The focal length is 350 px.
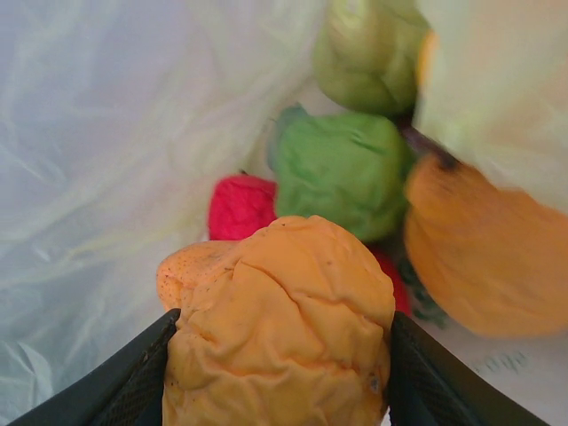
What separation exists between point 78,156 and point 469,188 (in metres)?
0.380

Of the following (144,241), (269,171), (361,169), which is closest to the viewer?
(361,169)

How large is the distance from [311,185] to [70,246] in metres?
0.312

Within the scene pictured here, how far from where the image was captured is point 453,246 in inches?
4.64

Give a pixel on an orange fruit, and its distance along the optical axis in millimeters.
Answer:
[280, 329], 71 millimeters

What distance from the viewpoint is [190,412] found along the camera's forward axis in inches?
2.77

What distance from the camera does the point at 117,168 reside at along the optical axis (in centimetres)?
36.3

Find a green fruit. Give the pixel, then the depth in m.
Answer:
[342, 174], 0.146 m

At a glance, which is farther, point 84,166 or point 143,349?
point 84,166

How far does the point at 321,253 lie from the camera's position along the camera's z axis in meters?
0.082

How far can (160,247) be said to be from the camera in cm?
32.0

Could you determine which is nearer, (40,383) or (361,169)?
(361,169)

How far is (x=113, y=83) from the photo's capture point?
363 mm

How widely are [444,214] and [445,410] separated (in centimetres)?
6.7

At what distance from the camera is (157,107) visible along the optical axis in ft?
1.197

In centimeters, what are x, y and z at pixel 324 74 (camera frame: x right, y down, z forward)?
(2.3, -7.3, 18.7)

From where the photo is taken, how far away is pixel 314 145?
0.155m

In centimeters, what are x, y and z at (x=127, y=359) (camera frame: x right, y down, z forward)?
(-3.0, 2.9, 6.7)

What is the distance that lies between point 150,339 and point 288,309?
1.20 inches
